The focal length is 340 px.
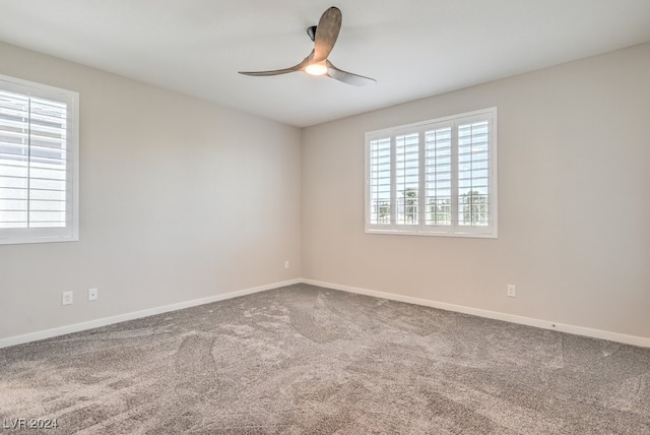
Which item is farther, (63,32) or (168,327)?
(168,327)

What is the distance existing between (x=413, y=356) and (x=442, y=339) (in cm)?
49

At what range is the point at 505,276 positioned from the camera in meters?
3.59

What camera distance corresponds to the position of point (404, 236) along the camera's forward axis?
14.4ft

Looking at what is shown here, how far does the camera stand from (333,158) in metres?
5.17

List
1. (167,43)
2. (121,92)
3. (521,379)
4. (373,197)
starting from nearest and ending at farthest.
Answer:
(521,379)
(167,43)
(121,92)
(373,197)

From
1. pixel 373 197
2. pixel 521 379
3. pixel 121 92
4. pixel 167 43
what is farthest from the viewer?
pixel 373 197

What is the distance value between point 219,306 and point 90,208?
1.76 metres

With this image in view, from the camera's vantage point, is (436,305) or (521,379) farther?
(436,305)

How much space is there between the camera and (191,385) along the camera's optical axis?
2.21 m

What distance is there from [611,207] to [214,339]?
3.74 metres

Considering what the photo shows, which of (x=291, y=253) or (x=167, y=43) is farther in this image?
(x=291, y=253)

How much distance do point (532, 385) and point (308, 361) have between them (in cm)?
155

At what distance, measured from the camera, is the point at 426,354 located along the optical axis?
8.95 feet

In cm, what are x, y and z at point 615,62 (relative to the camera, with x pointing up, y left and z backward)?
(138, -258, -298)

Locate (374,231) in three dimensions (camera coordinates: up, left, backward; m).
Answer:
(-0.19, -0.69, -4.69)

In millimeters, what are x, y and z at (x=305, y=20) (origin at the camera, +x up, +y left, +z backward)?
(1477, 149, -2523)

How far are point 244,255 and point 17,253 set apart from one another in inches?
94.7

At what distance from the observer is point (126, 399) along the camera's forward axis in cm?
203

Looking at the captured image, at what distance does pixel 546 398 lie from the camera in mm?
2061

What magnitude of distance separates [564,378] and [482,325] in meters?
1.11

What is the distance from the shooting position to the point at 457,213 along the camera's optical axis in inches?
153

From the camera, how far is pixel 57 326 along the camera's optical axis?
10.2 feet
